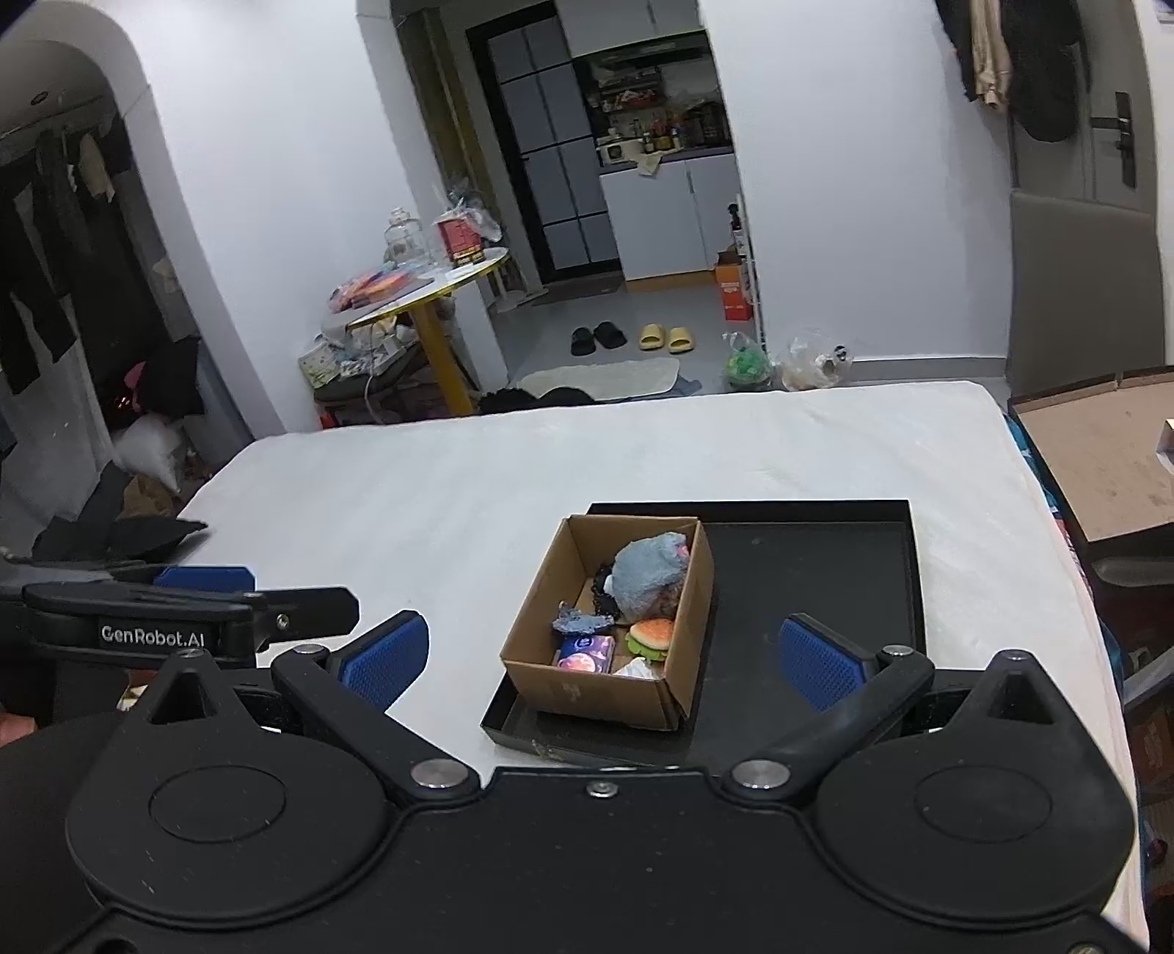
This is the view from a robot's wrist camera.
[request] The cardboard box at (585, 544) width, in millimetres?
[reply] Probably around 159mm.
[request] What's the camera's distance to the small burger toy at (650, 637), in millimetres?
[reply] I'd estimate 463mm.
